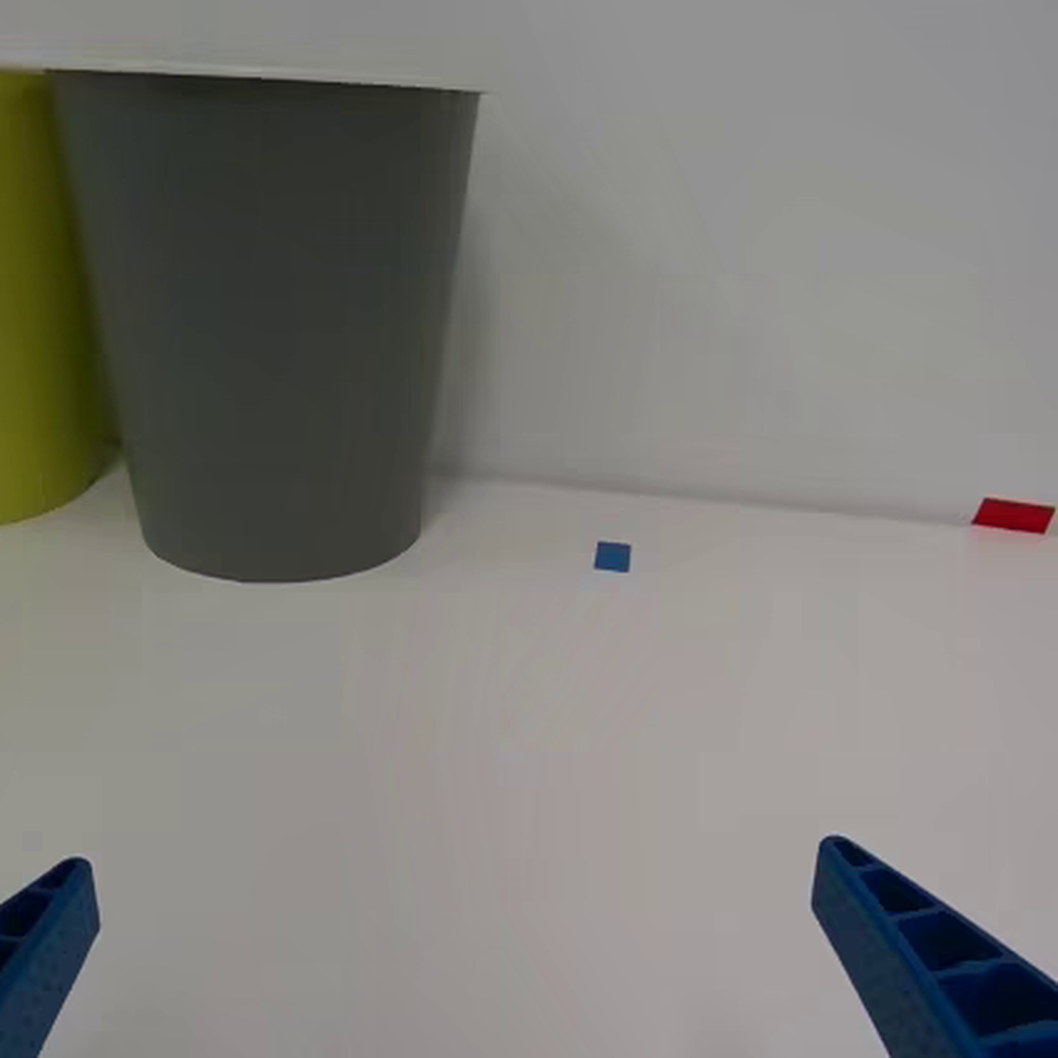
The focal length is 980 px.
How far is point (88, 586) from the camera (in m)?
0.48
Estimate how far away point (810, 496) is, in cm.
62.3
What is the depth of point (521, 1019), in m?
0.26
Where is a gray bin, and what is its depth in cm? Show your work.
Position in the image: (272, 312)
Endpoints: (233, 578), (265, 82)
Span in pixels = √((265 − 233)² + (578 − 82)²) = 497 px
True span ≈ 22.7 cm
Distance = focal length × true span ÷ span in pixels = 980 × 22.7 ÷ 497 = 44.8 cm
